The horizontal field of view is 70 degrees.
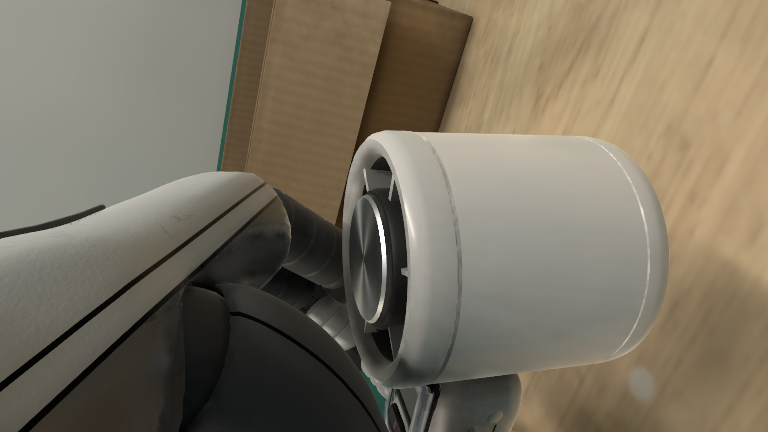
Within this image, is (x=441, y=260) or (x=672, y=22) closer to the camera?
(x=441, y=260)

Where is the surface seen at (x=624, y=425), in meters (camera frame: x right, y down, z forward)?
(0.103, 0.090, 0.237)

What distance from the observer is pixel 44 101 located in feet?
1.879

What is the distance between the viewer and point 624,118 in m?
0.255

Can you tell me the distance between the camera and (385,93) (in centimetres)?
40.4

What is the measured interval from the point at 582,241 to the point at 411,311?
38mm

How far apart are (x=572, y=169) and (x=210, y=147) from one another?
585 millimetres

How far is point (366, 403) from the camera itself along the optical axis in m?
0.095

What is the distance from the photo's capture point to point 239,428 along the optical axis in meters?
0.080

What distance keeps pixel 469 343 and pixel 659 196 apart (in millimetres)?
164

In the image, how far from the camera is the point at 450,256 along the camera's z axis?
0.331 ft

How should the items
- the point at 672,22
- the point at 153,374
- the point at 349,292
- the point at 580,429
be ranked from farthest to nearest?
the point at 580,429 → the point at 672,22 → the point at 349,292 → the point at 153,374

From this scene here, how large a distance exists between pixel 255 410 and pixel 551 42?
287 millimetres

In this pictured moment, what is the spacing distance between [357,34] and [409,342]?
0.294 metres

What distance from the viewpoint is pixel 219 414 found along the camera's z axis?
0.079 meters

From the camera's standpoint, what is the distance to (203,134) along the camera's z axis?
635 millimetres

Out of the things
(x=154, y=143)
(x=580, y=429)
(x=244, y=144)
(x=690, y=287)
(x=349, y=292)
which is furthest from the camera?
(x=154, y=143)

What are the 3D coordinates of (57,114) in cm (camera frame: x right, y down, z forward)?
(-34.5, -10.7, 58.2)

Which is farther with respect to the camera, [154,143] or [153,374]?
[154,143]

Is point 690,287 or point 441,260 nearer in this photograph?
point 441,260

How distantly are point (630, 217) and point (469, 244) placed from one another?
0.038 metres

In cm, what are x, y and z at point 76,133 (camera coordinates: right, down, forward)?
(-33.3, -8.9, 59.6)

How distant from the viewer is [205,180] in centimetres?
11.7
